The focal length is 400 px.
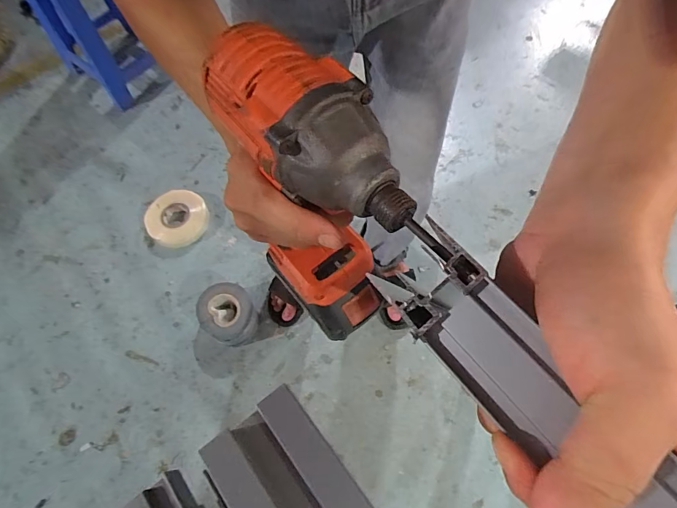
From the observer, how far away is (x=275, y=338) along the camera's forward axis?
42.16 inches

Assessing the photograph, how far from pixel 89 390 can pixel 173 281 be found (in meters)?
0.338

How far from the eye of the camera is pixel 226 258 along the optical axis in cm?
116.0

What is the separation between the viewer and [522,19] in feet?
4.971

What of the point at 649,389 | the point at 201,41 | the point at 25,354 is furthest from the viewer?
the point at 25,354

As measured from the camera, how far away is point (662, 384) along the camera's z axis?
0.113 metres

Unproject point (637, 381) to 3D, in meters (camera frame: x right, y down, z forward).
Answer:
(0.088, 0.038, 0.116)

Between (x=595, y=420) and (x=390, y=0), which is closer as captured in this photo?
(x=595, y=420)

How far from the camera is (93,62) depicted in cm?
123.3

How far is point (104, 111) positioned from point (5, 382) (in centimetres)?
89.4

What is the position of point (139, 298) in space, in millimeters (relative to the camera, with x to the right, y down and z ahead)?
(-560, 126, 1112)

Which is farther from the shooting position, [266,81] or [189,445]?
[189,445]

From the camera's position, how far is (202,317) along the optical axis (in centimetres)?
99.9

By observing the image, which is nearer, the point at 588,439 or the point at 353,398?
the point at 588,439

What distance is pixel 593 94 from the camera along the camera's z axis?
22.3 centimetres

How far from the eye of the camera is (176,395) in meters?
0.998

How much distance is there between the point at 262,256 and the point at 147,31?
0.796 m

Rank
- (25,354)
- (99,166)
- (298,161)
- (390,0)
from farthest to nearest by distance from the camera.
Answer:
(99,166)
(25,354)
(390,0)
(298,161)

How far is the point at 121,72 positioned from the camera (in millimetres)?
1283

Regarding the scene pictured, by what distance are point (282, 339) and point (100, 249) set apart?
0.614 m

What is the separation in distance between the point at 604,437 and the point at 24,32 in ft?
6.662

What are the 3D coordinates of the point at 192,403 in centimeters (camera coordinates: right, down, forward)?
(-36.7, 37.6, 98.7)

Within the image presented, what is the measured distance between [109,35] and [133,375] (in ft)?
4.074
